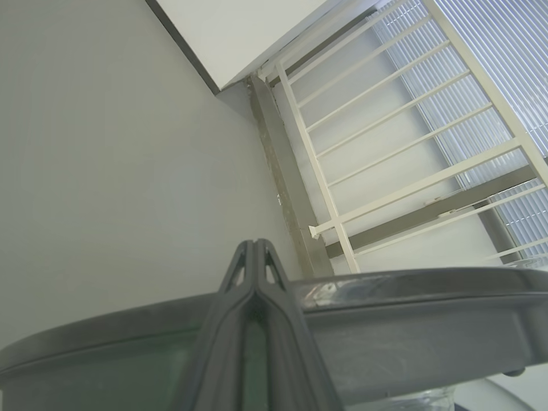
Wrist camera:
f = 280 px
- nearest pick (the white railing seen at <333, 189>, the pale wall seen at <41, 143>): pale wall
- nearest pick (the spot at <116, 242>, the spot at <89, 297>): spot at <89, 297>
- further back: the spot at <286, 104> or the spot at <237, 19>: spot at <286, 104>
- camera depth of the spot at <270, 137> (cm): 129.0
